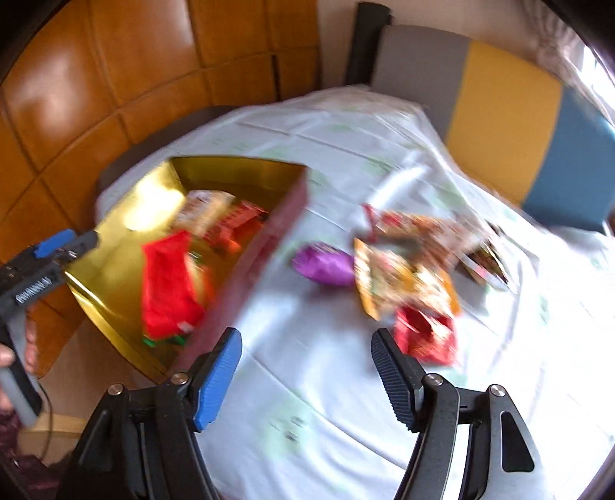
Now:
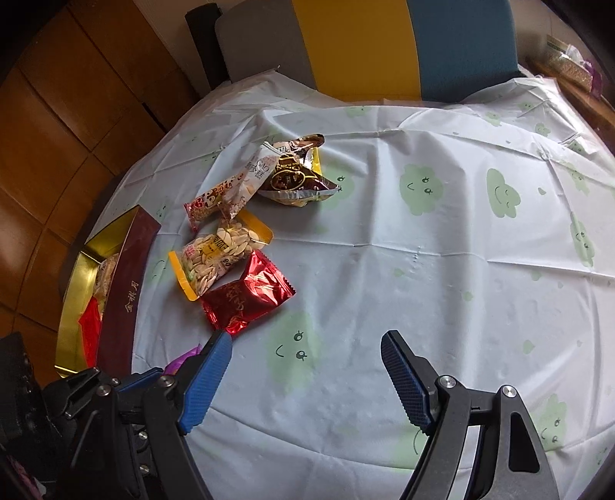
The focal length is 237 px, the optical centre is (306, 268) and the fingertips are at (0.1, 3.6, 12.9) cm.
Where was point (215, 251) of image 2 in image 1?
[408, 281]
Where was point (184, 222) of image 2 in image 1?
[350, 219]
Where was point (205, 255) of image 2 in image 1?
[397, 279]
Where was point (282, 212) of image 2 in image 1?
[462, 279]
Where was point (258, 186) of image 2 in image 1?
[468, 252]
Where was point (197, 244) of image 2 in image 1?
[395, 263]
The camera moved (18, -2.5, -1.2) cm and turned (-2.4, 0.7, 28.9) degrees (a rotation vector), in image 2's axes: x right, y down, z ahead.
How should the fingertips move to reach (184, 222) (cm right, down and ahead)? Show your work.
Same point in image 1: (350, 219)
Lens distortion: too large to triangulate
Estimated depth ≈ 28.6 cm
Right of the camera ≈ -16.4 cm
Down from the camera ≈ -6.2 cm
Offset = (right, down, depth) − fingertips = (-16.4, -6.2, 28.6) − (0.1, 3.6, 12.9) = (-16.5, -9.8, 15.7) cm
Is that point where the fingertips would close? no
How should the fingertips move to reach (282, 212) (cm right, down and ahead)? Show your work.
Same point in image 1: (462, 279)
Lens distortion: too large to triangulate
Estimated depth ≈ 23.8 cm
Right of the camera ≈ -2.4 cm
Down from the camera ≈ -5.8 cm
Offset = (right, down, depth) − fingertips = (-2.4, -5.8, 23.8) − (0.1, 3.6, 12.9) = (-2.5, -9.4, 10.9) cm
Is that point where the fingertips would close? no
